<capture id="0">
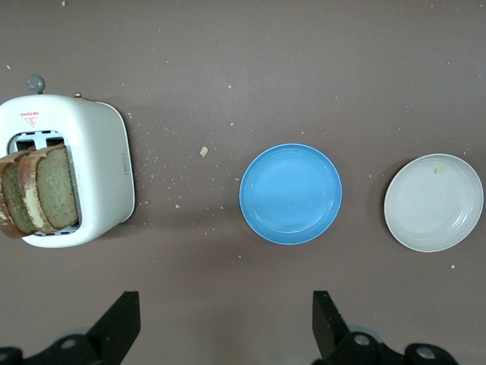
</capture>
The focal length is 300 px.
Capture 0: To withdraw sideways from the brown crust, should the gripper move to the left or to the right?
Right.
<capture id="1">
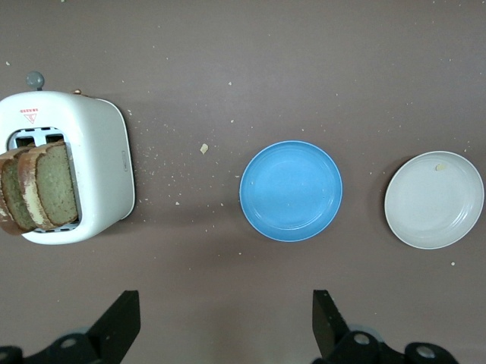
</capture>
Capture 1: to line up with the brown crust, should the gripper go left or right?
Left.
